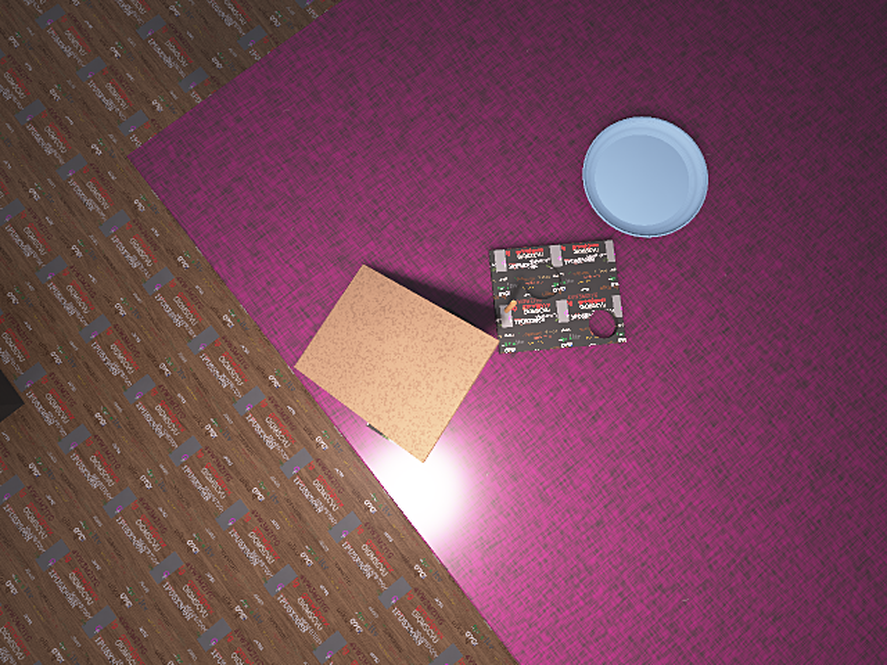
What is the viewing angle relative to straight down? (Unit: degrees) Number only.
6
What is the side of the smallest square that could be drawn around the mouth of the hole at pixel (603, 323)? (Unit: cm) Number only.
3
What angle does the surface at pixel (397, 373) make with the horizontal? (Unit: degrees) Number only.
20
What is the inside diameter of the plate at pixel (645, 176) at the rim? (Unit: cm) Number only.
13
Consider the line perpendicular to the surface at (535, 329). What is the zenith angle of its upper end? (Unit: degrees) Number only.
0
